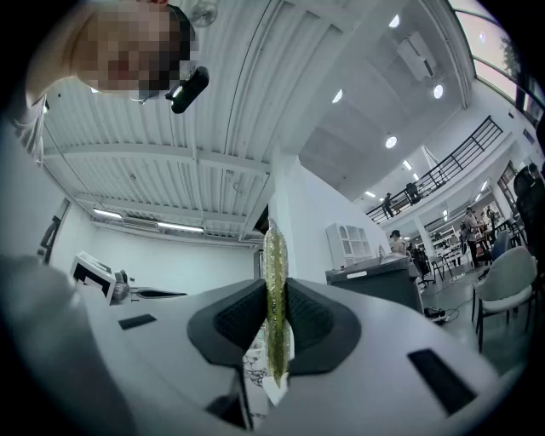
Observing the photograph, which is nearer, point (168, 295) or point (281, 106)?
point (168, 295)

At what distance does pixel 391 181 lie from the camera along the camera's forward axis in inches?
165.94

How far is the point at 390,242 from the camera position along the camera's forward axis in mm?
3428

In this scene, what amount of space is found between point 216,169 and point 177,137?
73.8cm

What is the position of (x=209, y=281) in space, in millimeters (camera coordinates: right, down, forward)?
(-1962, 1935, 3402)

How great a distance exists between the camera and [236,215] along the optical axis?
311.4 cm

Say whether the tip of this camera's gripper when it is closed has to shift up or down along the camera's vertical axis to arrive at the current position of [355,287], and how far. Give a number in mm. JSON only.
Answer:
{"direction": "down", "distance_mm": 392}

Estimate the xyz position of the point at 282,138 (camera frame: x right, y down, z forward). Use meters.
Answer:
(0.085, -0.954, 1.421)

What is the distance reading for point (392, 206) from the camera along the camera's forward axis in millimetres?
4317

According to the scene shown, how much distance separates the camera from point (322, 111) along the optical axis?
1019 mm

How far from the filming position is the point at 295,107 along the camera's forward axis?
3.666 ft

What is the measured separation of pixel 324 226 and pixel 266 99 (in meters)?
2.19

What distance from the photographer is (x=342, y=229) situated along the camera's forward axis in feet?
7.26

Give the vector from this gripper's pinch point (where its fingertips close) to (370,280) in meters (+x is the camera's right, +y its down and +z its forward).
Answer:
(0.565, 0.322, 0.510)

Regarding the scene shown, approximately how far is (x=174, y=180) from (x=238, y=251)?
2906 mm

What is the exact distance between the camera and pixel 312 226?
3.285 ft

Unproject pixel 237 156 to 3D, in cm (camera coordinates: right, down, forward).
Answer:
(-53.9, -86.2, 169.0)

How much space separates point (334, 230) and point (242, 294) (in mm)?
2395

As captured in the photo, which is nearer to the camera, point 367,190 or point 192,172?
point 192,172

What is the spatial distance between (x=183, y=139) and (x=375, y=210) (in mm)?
6890

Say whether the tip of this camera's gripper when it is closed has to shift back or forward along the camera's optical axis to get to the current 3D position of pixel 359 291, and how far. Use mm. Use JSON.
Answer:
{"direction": "forward", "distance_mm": 542}

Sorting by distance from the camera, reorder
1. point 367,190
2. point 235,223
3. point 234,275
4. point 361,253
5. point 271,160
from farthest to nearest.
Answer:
point 367,190 → point 234,275 → point 235,223 → point 361,253 → point 271,160

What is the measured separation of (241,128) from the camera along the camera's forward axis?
134.5cm

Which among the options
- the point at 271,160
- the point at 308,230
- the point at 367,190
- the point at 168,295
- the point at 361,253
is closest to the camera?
the point at 168,295

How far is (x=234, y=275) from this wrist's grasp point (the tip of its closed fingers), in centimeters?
425.1

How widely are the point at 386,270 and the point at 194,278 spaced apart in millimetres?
4348
